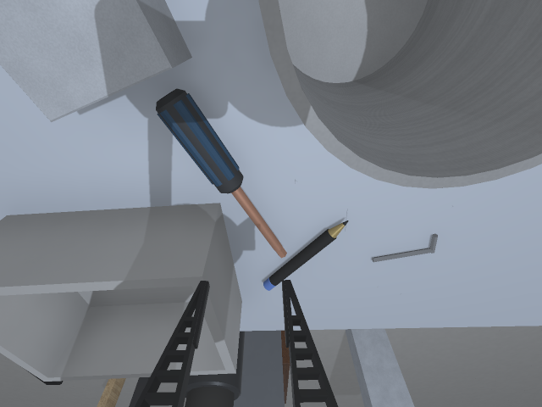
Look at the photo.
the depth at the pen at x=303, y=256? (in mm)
220 mm
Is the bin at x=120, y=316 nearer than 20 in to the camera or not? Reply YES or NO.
YES
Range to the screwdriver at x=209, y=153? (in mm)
150 mm
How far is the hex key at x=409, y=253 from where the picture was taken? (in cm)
22.9 cm
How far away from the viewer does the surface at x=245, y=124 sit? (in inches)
6.3 in
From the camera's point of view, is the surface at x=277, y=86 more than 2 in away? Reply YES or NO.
YES
